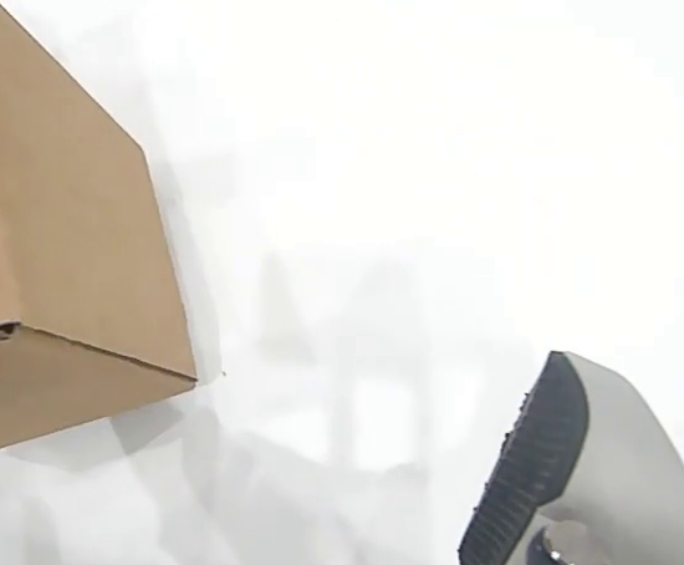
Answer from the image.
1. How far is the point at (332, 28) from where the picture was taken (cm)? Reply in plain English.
The point at (332, 28) sits 21.0 centimetres from the camera.
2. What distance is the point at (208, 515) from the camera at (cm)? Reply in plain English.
The point at (208, 515) appears at a camera distance of 18.5 centimetres.
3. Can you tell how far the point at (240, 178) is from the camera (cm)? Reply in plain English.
The estimated depth of the point at (240, 178) from the camera is 20.3 centimetres.
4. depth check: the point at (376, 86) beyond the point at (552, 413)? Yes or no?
Yes
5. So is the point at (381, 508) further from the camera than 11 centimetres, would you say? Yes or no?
Yes
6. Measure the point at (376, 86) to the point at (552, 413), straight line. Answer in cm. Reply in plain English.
As the crow flies, the point at (376, 86) to the point at (552, 413) is 14.3 centimetres.
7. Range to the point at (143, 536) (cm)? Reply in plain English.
The distance between the lens and the point at (143, 536) is 18.5 centimetres.
